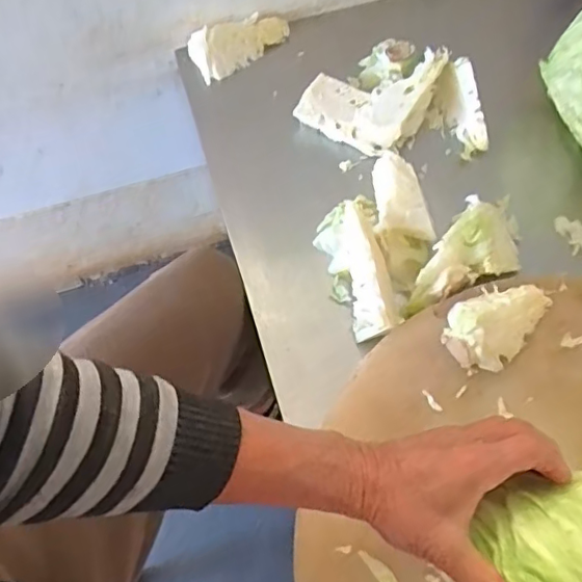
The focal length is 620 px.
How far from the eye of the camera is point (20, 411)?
0.277 metres

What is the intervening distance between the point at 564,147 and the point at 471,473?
0.410 meters

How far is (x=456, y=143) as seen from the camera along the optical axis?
0.627 metres

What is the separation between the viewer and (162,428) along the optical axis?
1.018 ft

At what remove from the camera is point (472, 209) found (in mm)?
528

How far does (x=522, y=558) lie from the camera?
1.153 ft

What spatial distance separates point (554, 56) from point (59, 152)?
0.557 m

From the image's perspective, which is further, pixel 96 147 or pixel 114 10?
pixel 96 147

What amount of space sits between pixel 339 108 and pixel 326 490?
399mm

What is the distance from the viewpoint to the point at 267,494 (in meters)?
0.342

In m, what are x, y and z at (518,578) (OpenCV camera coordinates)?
(0.126, 0.160, 0.345)

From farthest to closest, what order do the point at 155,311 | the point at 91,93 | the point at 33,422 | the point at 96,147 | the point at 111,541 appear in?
the point at 96,147 → the point at 91,93 → the point at 155,311 → the point at 111,541 → the point at 33,422

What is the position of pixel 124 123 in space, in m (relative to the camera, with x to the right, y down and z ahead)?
(-0.201, -0.202, 0.748)

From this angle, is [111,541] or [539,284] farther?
[539,284]

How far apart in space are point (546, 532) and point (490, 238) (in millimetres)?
244

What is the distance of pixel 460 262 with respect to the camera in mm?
514

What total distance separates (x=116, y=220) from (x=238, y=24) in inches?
14.60

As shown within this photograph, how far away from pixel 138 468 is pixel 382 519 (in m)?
0.141

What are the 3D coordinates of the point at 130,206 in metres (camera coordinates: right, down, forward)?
(-0.230, -0.121, 0.888)

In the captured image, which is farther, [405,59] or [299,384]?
[405,59]

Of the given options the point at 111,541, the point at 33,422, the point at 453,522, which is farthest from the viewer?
the point at 111,541

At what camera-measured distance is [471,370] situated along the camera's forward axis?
1.600 feet

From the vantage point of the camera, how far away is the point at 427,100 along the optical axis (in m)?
0.606
